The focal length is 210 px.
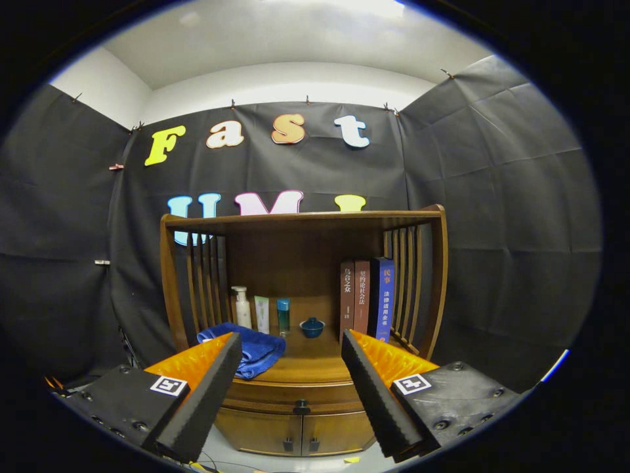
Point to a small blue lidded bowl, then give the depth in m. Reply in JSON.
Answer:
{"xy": [312, 326], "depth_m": 0.571}

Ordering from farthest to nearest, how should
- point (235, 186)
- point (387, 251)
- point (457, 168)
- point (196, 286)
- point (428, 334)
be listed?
point (235, 186) > point (457, 168) > point (387, 251) > point (196, 286) > point (428, 334)

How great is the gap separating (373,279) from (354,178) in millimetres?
779

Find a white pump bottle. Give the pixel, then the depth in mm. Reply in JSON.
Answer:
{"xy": [242, 307], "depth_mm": 588}

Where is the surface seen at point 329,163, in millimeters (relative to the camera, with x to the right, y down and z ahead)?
(91, -479, 1164)

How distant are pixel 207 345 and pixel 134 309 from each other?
1.369 meters

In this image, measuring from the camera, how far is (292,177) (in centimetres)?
113.3

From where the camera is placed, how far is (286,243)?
0.714m

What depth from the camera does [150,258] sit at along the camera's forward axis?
0.963m

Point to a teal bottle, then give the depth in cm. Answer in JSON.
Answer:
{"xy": [284, 315], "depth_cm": 60.4}

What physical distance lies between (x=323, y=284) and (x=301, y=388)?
16.27 inches

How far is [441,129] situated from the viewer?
0.929 m

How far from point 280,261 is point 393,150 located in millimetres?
1077

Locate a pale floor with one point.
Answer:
[236,460]

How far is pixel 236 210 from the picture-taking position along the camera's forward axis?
1084 millimetres

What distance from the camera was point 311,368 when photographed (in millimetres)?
399

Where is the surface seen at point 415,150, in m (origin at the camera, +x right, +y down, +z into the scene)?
(0.637, -0.618, 1.138)

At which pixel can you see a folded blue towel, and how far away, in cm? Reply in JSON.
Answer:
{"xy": [256, 351], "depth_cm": 39.0}

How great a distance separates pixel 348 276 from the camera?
1.776 ft

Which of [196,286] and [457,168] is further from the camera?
[457,168]

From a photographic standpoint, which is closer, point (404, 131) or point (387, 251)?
point (387, 251)

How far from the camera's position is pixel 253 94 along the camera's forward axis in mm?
1259

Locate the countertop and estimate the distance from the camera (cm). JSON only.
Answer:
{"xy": [315, 365], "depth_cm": 41.3}
